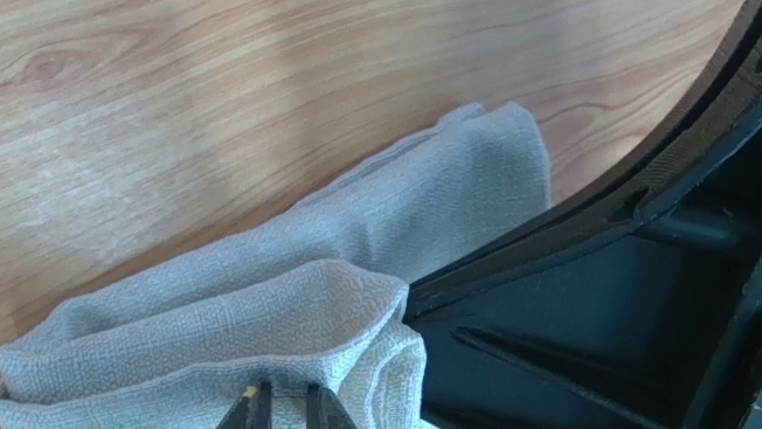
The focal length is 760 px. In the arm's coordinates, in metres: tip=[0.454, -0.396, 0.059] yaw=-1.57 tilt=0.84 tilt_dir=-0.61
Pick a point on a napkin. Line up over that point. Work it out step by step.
Napkin: pixel (236, 339)
Going straight down, the gripper lands at: (197, 357)
Offset right in the image ≈ -0.002 m
Offset up in the image ≈ 0.010 m
Image right, in the arm's axes = (cos(yaw), sin(yaw)) = (cos(-1.57), sin(-1.57)) = (0.001, -1.000)
Image up, in the arm's axes = (-sin(yaw), cos(yaw)) = (1.000, 0.001)
Move = offset right * image right + offset up * image up = -0.002 * (0.001, -1.000) + 0.010 * (1.000, 0.001) = (0.010, 0.002) m
New position = tip + move = (0.454, -0.396) + (0.010, 0.002) = (0.464, -0.394) m
Length of the move = sqrt(0.010^2 + 0.002^2) = 0.010 m
Lined up before moving (within 0.02 m)? 0.010 < 0.02, so yes
